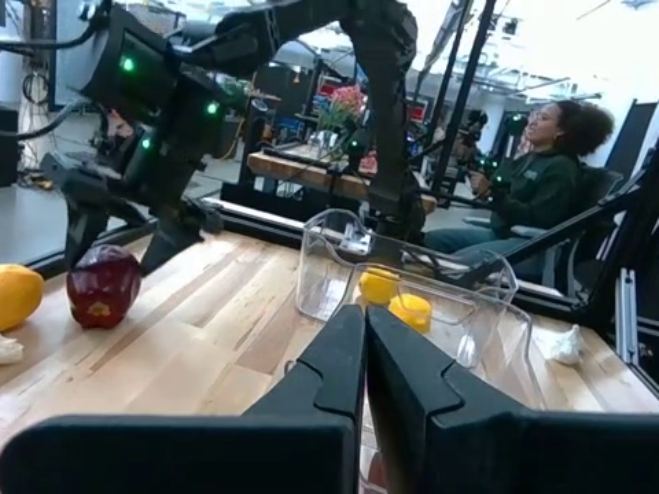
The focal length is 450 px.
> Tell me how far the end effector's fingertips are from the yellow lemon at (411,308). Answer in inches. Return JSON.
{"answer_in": 17.5}
